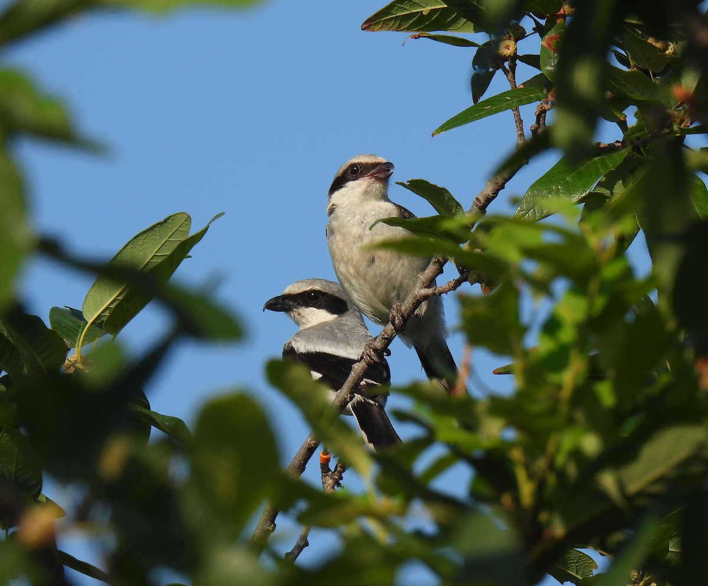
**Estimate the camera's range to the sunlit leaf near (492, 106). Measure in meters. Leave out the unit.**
0.924

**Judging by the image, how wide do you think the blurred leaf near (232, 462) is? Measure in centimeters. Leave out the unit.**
4.2

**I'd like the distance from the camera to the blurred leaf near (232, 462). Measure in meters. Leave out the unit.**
0.618

